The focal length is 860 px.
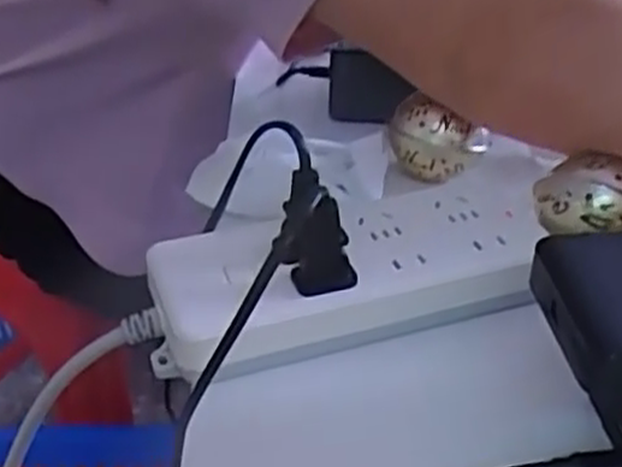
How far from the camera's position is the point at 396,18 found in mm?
525

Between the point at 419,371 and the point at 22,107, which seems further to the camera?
the point at 22,107

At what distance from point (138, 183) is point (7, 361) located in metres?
0.68

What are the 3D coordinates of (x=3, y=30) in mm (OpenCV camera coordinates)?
(-229, -151, 641)

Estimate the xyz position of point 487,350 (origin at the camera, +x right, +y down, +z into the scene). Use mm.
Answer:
(85, 57, 414)

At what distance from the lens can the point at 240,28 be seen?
0.55 m

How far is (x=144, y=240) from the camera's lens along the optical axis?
2.492 feet

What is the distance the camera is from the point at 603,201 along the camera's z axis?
0.41 metres

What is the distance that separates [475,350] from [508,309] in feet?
0.08

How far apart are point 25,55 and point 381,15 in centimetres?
29.0

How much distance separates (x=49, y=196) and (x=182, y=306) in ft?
1.42

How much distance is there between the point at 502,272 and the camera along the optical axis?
393 millimetres

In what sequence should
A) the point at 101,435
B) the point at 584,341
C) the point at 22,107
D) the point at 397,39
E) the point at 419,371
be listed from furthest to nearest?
the point at 101,435
the point at 22,107
the point at 397,39
the point at 419,371
the point at 584,341

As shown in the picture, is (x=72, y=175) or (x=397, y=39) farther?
(x=72, y=175)

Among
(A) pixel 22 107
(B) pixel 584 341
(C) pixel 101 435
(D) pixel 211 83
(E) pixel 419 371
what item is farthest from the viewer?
(C) pixel 101 435

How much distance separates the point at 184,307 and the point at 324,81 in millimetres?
269

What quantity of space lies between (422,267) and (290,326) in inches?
2.68

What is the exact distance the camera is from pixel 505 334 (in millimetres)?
413

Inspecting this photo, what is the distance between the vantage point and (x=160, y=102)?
2.120 ft

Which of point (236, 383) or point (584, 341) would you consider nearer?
point (584, 341)

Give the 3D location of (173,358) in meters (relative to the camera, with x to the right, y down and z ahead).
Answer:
(-0.058, 0.053, 0.363)

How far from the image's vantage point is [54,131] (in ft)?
2.31

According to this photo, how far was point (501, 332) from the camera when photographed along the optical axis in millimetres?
411
